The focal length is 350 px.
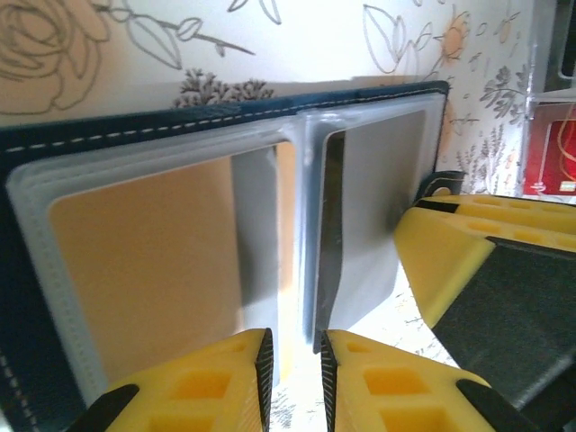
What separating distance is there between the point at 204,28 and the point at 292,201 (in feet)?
0.15

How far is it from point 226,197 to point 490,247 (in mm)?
75

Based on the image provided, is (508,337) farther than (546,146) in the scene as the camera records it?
No

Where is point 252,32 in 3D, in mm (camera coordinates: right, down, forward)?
(-9, -42, 80)

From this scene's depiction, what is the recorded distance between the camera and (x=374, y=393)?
0.07 meters

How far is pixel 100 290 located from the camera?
69 mm

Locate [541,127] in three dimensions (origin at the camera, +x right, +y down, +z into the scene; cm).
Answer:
(16.4, -5.8, 22.7)

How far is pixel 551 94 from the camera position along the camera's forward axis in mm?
207

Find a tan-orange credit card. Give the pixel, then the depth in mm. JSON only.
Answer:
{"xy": [144, 270], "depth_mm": 75}

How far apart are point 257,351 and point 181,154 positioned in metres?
0.04

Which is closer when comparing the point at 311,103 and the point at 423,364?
the point at 423,364

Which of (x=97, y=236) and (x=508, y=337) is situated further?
(x=508, y=337)

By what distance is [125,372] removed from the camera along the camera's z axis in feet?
0.26

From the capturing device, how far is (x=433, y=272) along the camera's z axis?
0.372ft

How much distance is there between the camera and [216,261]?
3.46 inches

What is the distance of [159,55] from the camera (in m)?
0.07

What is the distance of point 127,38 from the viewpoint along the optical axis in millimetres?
64
